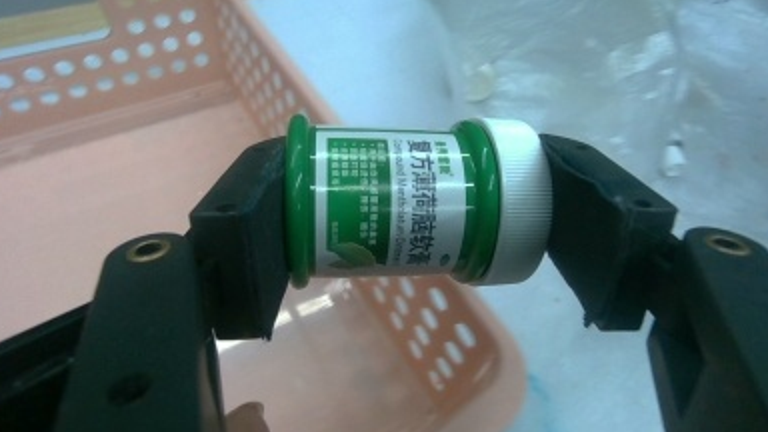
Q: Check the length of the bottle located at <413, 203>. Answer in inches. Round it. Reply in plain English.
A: In the real world, the longest dimension of the bottle located at <413, 203> is about 2 inches.
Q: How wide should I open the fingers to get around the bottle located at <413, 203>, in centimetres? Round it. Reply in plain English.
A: The bottle located at <413, 203> has a width of 3 centimetres.
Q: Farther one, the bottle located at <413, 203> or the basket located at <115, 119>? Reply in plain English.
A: As for the bottle located at <413, 203> and the basket located at <115, 119>, the farther away is the basket.
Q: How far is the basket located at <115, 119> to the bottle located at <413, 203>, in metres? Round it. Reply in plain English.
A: Between the basket located at <115, 119> and the bottle located at <413, 203>, the distance is 0.27 metres.
